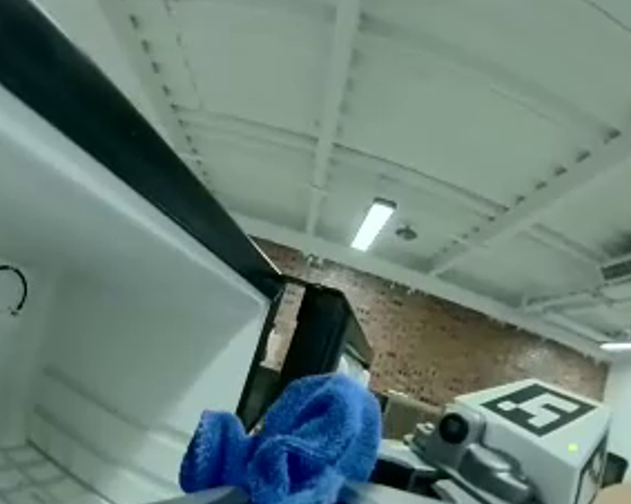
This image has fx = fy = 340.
Prompt: Next, the distance between the cloth seen at x=277, y=493 and the spot at pixel x=311, y=201. Measure in metres. Leave out the unit.
Response: 3.62

Prompt: Which one is deeper in the image, the cloth seen at x=277, y=493 or the spot at pixel x=458, y=320?
Response: spot at pixel x=458, y=320

Prompt: Between the spot at pixel x=244, y=366 and the spot at pixel x=476, y=480, how far is it, in metres? Leave out the unit.
Response: 0.16

Prompt: depth from camera for the spot at pixel x=493, y=346
Measure in metres. Leave out the unit.
Response: 4.02

Prompt: Need depth of the spot at pixel x=476, y=480 from the camera. Measure in metres. Leave out the unit.
Response: 0.14

Prompt: Depth to the spot at pixel x=386, y=204, please. Measure in metres. Leave out the unit.
Response: 2.72

Prompt: Estimate the camera's range to the spot at pixel x=244, y=366. Measure in metres. Leave out the unit.
Response: 0.22

